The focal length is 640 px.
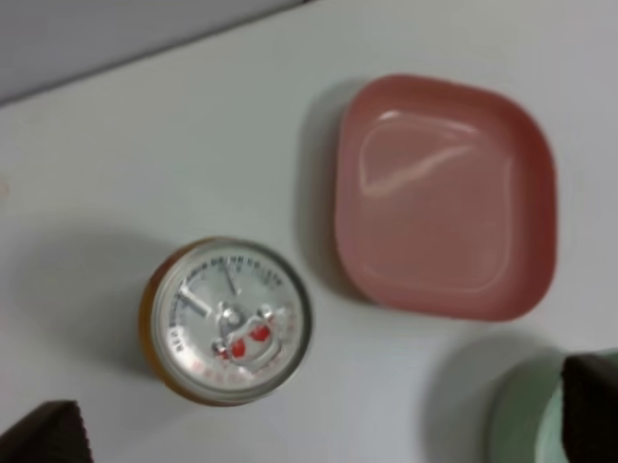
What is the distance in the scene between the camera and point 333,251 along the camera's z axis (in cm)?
33.4

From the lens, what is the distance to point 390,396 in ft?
1.083

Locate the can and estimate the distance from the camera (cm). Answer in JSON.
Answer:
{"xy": [227, 318], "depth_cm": 22.5}

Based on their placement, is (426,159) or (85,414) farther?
(426,159)

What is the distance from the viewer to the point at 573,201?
1.285 ft

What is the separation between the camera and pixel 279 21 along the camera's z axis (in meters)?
0.346

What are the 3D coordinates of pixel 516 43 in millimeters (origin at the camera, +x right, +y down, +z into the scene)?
(129, -117, 398)

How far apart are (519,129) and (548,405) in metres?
0.158

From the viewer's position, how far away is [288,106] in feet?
1.118

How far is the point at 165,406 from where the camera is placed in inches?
11.41

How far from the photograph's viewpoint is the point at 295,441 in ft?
1.011

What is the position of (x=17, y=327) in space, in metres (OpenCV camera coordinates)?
(-0.124, 0.041, 0.277)

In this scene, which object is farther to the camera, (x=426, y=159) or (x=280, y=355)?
(x=426, y=159)

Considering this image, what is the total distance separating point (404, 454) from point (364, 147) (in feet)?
0.533

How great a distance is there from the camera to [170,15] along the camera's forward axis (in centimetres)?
31.6

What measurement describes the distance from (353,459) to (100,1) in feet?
0.806

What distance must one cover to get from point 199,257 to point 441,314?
0.160 meters
